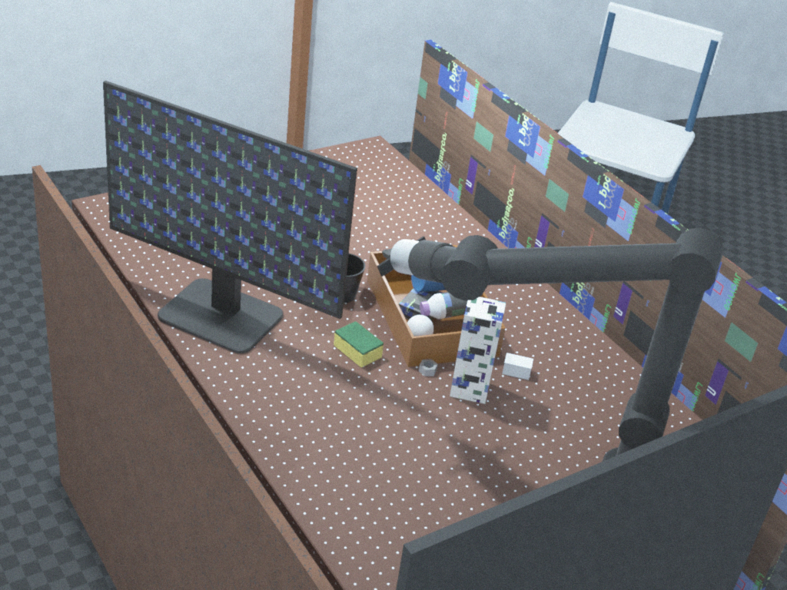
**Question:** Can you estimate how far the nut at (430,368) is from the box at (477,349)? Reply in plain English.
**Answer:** The box at (477,349) and the nut at (430,368) sit about 0.15 m from each other.

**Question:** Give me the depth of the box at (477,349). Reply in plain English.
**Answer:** The depth at the box at (477,349) is 2.18 m.

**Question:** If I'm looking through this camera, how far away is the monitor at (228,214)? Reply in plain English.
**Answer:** The camera sees the monitor at (228,214) at a depth of 2.22 m.

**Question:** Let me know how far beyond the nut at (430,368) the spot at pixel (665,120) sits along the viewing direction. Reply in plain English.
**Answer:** Depth-wise, the spot at pixel (665,120) exceeds the nut at (430,368) by 3.06 m.

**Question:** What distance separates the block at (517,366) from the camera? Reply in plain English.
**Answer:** In camera coordinates, the block at (517,366) has a depth of 2.31 m.

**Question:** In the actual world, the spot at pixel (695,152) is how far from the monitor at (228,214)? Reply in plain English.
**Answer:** The 3D distance between the spot at pixel (695,152) and the monitor at (228,214) comes to 3.39 m.

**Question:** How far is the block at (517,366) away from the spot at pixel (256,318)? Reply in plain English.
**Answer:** The block at (517,366) and the spot at pixel (256,318) are 0.54 m apart.

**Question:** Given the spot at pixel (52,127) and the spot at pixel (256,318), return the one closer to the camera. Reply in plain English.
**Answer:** Between the spot at pixel (52,127) and the spot at pixel (256,318), the one that comes first in depth is the spot at pixel (256,318).

